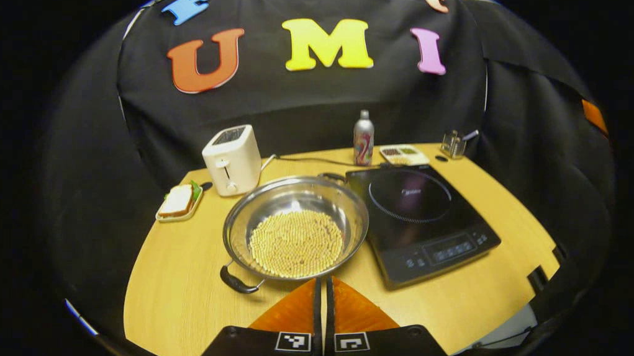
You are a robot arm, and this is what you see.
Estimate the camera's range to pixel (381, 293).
24.4 centimeters
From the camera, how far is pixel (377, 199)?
39.4 centimeters
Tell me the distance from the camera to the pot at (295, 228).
38.9 centimeters
